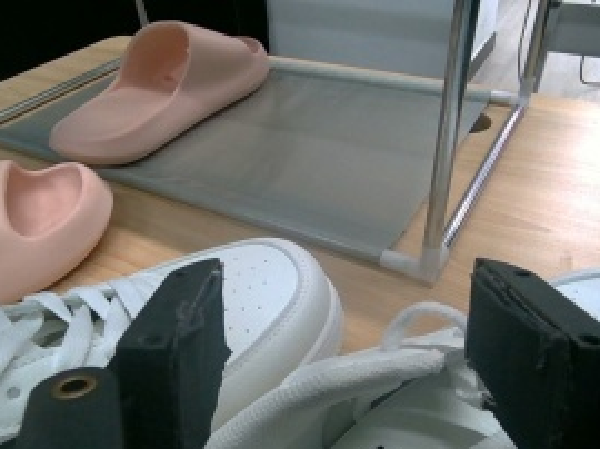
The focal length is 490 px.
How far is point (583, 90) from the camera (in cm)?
187.9
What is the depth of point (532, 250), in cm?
30.5
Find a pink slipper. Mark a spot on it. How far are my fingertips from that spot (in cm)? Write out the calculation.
Where the fingertips would meet: at (343, 294), depth ≈ 11.2 cm
Pink slipper: at (194, 70), depth ≈ 43.8 cm
Forward = object depth - fingertip depth = 43.8 - 11.2 = 32.6 cm
Right of the fingertips ≈ -11.0 cm
Down from the fingertips ≈ -18.5 cm
Total distance = sqrt(forward^2 + right^2 + down^2) = sqrt(32.6^2 + (-11.0)^2 + (-18.5)^2) = 39.1 cm
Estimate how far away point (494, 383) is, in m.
0.090
